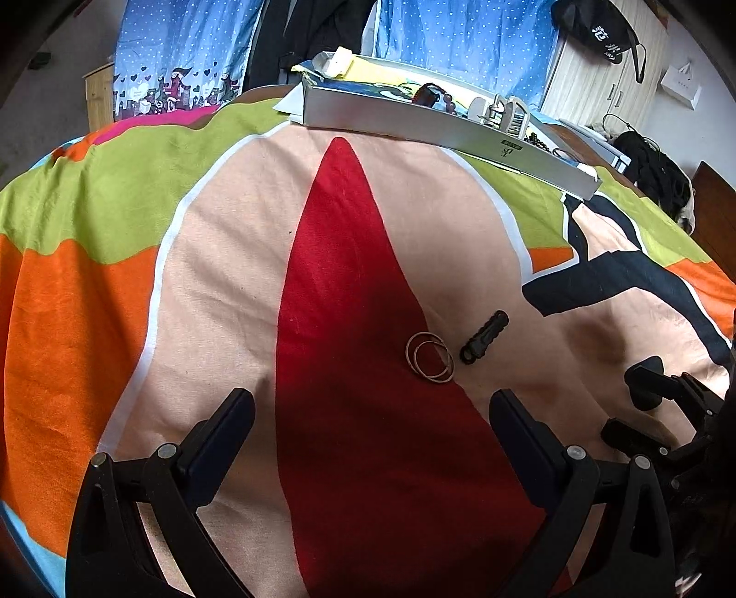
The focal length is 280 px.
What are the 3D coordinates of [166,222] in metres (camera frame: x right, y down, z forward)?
(-0.126, -0.054, 0.136)

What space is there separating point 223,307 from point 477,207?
0.194m

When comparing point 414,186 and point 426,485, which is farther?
point 414,186

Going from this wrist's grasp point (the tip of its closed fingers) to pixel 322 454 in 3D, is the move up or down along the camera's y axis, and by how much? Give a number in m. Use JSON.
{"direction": "down", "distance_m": 0.031}

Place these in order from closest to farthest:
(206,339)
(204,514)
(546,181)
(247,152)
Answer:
(204,514), (206,339), (247,152), (546,181)

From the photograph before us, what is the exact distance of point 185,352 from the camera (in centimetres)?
12.2

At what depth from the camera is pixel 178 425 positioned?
10.2 centimetres

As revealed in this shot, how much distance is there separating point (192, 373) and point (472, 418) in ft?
0.490

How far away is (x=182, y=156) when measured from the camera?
0.163 metres

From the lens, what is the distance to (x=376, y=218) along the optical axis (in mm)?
191

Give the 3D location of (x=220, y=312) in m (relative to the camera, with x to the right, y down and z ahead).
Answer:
(-0.079, 0.002, 0.134)

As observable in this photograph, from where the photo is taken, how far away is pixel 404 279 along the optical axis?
0.188m

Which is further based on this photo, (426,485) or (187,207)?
(187,207)

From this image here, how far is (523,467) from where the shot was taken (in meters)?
0.073

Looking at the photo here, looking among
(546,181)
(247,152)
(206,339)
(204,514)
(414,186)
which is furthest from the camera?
(546,181)

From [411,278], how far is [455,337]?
0.050 m

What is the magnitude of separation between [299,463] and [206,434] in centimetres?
5.0

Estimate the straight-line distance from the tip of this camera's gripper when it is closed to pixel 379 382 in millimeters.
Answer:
21

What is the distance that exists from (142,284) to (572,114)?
142.6 cm

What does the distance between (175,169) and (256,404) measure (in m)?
0.178

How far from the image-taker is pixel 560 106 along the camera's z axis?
73.1cm

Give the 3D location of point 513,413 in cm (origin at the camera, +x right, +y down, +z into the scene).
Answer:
(5.2, 3.7, 8.7)

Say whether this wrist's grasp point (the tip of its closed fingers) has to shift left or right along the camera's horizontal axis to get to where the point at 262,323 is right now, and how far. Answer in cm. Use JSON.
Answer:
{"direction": "left", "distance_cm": 5.7}

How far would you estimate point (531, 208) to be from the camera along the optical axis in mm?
215

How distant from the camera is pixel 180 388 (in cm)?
11.4

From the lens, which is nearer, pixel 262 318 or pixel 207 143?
pixel 262 318

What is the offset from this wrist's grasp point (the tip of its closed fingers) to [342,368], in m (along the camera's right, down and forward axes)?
(-0.014, -0.003, 0.018)
